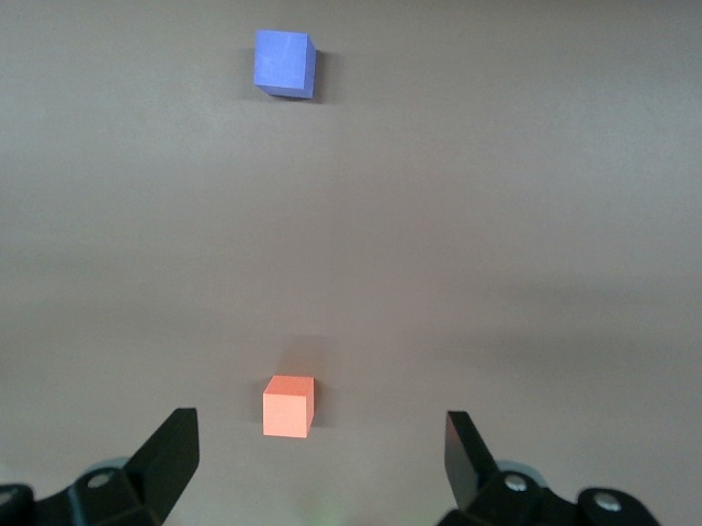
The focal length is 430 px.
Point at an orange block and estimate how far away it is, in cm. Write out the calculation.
Pixel: (289, 395)
Edge pixels: (288, 376), (288, 436)
Apparent span = 436 − 376 = 60 px
Actual span ≈ 8.3 cm
Distance from the camera = focal length × actual span ÷ apparent span = 430 × 8.3 ÷ 60 = 59.5 cm
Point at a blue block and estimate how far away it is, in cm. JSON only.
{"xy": [286, 55], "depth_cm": 48.1}
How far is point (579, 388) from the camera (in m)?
0.60
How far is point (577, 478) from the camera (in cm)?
63.1
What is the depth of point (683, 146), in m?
0.53
